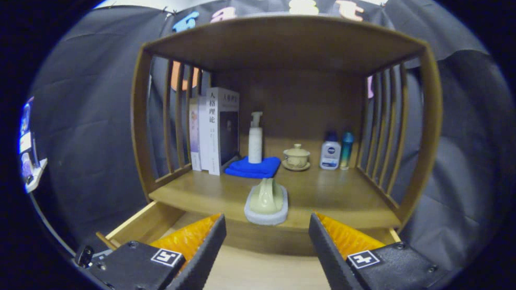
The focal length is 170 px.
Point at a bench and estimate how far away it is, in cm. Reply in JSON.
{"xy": [330, 198], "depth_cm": 34.8}
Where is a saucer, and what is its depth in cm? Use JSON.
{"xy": [303, 168], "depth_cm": 50.6}
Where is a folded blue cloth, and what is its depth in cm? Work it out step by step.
Pixel: (253, 168)
Edges: (225, 168), (278, 167)
Apparent size = sqrt((278 - 225)^2 + (168 - 167)^2) = 53 px
Real size: about 15.7 cm
Depth = focal length * real size / apparent size = 170 * 15.7 / 53 = 50.4 cm
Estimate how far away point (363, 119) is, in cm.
48.5
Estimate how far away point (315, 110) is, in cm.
53.0
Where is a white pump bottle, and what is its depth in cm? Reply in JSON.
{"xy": [255, 139], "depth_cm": 53.5}
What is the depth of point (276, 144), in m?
0.581
